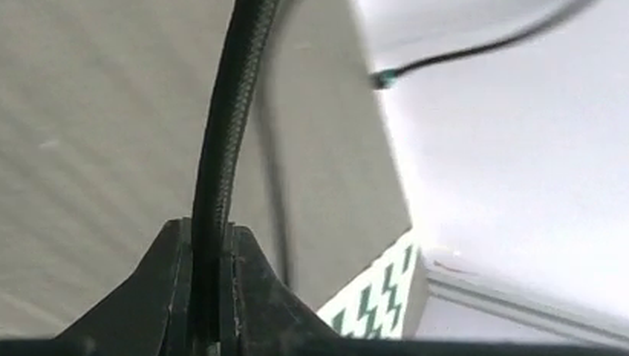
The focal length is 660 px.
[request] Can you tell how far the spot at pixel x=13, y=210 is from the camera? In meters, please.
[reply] I'd estimate 0.219m.
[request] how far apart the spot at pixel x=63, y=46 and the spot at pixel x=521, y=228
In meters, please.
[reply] The distance is about 0.627m.
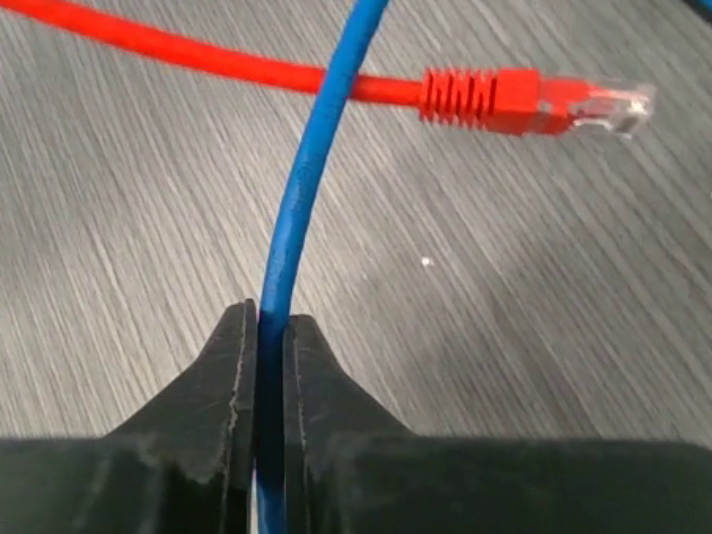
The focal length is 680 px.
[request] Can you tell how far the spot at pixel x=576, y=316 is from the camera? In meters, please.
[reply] I'd estimate 0.179m.
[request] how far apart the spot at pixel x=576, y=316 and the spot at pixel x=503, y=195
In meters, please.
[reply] The distance is about 0.037m.
